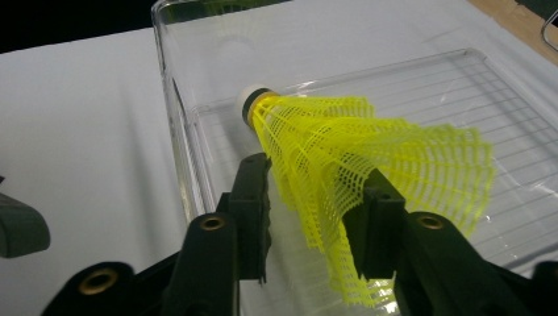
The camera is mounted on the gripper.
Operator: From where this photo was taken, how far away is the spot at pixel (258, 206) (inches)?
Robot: 2.8 inches
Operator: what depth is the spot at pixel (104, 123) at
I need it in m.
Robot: 0.190 meters
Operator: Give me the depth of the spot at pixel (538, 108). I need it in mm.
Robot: 216 millimeters
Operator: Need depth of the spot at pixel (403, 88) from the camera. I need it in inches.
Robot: 8.8 inches
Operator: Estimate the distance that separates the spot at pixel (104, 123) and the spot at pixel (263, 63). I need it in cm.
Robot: 12.4 centimeters
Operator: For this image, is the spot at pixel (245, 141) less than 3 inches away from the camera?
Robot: No
